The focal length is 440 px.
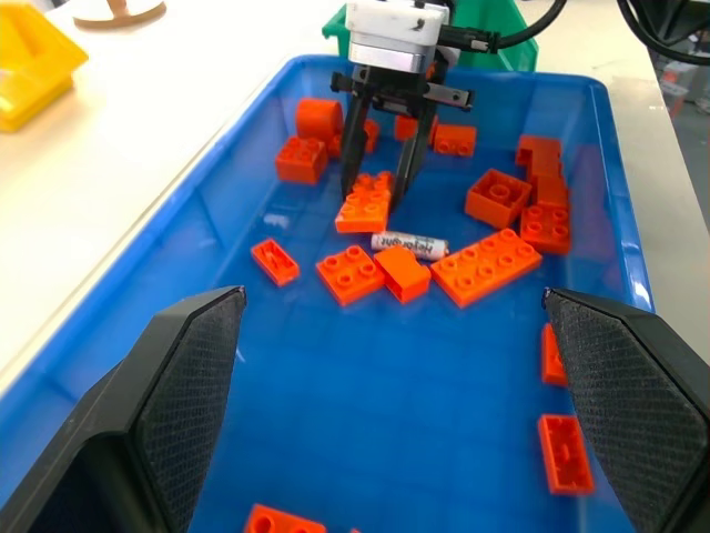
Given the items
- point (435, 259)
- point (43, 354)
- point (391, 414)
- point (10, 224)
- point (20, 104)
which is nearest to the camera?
point (43, 354)

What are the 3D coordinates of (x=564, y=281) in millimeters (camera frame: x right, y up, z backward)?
(120, -7, -247)

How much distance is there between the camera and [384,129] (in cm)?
35.3

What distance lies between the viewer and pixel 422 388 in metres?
0.213

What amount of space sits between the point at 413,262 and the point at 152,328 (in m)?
0.187

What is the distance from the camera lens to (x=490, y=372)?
21.6cm

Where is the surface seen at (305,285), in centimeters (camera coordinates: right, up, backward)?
(-2.9, -1.0, -25.7)

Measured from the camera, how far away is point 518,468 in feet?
0.611

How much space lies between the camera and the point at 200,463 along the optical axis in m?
0.073

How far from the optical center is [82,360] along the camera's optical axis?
17.7 cm

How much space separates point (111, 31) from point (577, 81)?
58.2 centimetres

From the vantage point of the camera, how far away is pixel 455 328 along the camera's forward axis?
0.233 metres

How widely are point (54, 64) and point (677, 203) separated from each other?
0.572m

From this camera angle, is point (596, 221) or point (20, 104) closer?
point (596, 221)

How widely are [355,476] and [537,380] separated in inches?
3.90

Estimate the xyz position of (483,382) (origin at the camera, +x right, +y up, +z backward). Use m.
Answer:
(0.063, -0.056, -0.213)

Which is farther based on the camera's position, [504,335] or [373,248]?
[373,248]

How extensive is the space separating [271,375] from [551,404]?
0.450ft

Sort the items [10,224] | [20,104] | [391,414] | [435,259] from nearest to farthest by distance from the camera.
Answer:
[391,414]
[435,259]
[10,224]
[20,104]

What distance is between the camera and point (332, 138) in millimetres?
337

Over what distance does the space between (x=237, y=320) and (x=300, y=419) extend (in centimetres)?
12.6

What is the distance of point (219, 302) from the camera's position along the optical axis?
0.086 meters

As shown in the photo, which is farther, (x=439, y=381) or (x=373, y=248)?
(x=373, y=248)
